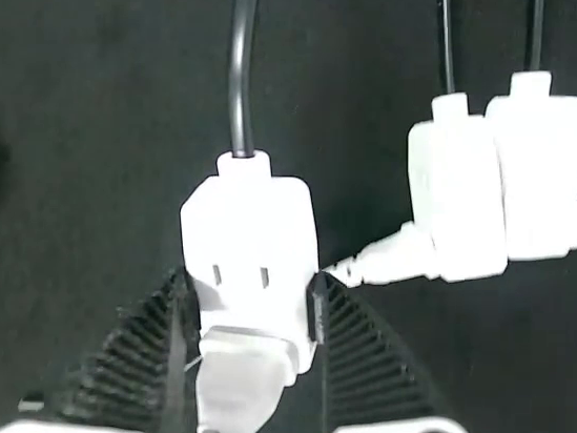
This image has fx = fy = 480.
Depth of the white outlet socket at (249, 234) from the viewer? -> The depth is 4.8 in.
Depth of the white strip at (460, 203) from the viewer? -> The depth is 5.8 in.
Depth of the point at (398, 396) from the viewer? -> The depth is 3.5 in.
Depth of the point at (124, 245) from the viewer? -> The depth is 6.8 in.
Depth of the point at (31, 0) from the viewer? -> The depth is 6.0 in.
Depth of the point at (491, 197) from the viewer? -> The depth is 5.8 in.
